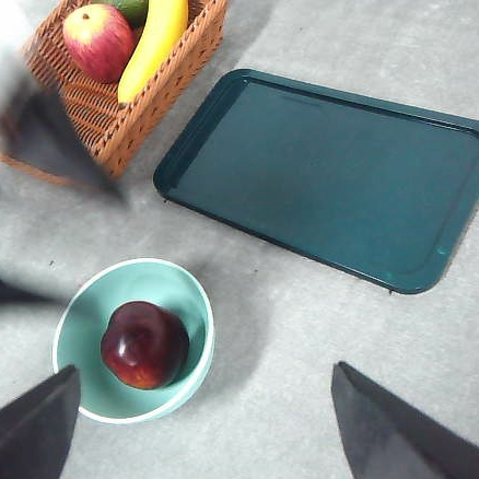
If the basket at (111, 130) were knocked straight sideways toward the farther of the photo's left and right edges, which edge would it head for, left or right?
Right

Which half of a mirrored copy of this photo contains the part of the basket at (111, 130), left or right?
Right

